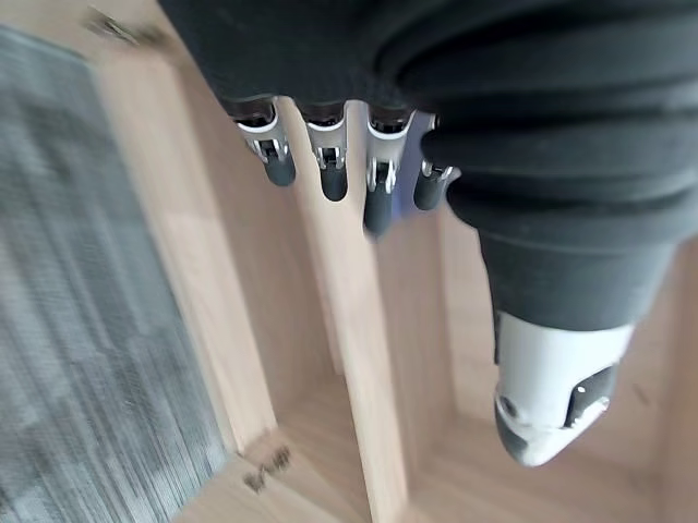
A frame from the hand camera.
The depth of point (183, 384) is 738 mm.
Ranking point (44, 329) and point (248, 120) by depth, the farther comes out as point (44, 329).
Point (209, 69) is at a depth of 78 mm.
From where the picture was taken, point (560, 324) is about 70 mm away.
